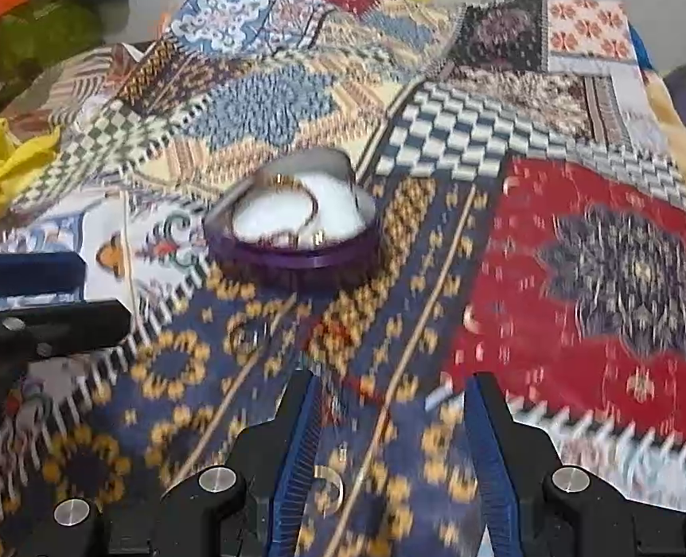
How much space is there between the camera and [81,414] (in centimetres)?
20.1

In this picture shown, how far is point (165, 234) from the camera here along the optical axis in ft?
0.999

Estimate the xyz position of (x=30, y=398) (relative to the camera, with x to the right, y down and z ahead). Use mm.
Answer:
(-150, 57, 196)

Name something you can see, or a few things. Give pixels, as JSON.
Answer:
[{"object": "bracelet", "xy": [296, 210]}, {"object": "ring", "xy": [334, 481]}]

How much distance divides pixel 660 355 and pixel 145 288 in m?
0.277

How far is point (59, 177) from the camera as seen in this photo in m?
0.475

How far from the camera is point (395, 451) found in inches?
7.39

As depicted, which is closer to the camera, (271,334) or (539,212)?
(271,334)

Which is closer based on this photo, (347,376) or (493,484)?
(493,484)

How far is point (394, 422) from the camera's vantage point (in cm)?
19.6

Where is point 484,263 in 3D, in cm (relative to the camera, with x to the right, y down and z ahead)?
(7.6, -0.8, 25.9)

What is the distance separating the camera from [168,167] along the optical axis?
1.172 feet

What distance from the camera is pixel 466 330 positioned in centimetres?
22.7

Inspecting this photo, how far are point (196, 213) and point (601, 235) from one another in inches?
10.03

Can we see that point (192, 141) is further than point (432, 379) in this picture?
Yes

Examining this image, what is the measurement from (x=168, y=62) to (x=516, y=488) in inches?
25.72

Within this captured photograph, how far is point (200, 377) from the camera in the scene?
23.1cm

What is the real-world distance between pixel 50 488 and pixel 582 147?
0.443m
